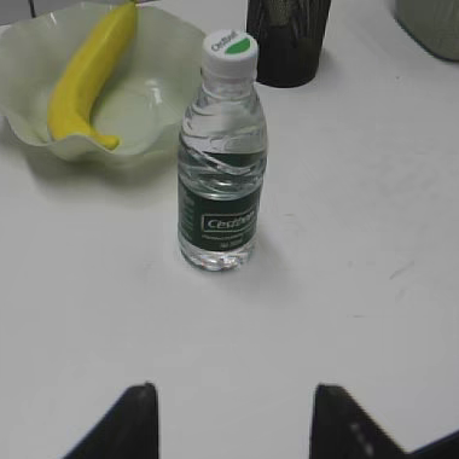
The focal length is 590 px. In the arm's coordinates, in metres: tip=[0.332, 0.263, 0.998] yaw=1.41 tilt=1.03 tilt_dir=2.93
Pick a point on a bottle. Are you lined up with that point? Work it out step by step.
Bottle: pixel (222, 150)
Spot straight below the gripper: below the image
Offset right in the image ≈ 0.006 m
Offset up in the image ≈ 0.224 m
Image right, in the arm's axes = (cos(yaw), sin(yaw)) = (cos(1.41), sin(1.41)) = (0.160, 0.987)
Image up, in the arm's axes = (-sin(yaw), cos(yaw)) = (-0.987, 0.160)
Move = offset right · image right + offset up · image up = 0.006 · (0.160, 0.987) + 0.224 · (-0.987, 0.160) = (-0.220, 0.042) m
Target = tip + move = (0.332, 0.263) + (-0.220, 0.042) = (0.112, 0.305) m
Length of the move = √((-0.220)² + 0.042²) = 0.224 m
Lined up (within 0.02 m)? 0.224 ≥ 0.02, so no
